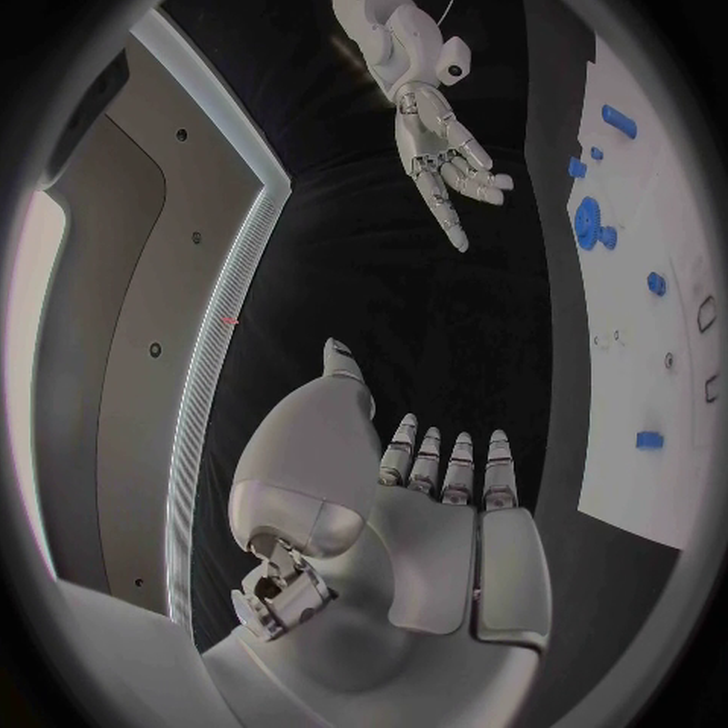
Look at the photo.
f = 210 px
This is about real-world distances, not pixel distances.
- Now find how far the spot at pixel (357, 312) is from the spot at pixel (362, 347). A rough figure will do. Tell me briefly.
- roughly 13 centimetres
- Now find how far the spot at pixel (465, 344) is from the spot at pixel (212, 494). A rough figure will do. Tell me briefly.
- roughly 147 centimetres
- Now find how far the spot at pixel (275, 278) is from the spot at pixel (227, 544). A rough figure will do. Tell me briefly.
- roughly 127 centimetres
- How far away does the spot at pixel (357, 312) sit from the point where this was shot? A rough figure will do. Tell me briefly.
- Somewhere near 81 centimetres.
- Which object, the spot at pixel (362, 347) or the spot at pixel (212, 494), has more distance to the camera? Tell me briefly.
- That would be the spot at pixel (212, 494).
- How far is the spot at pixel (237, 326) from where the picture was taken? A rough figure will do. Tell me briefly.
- It's about 119 centimetres away.
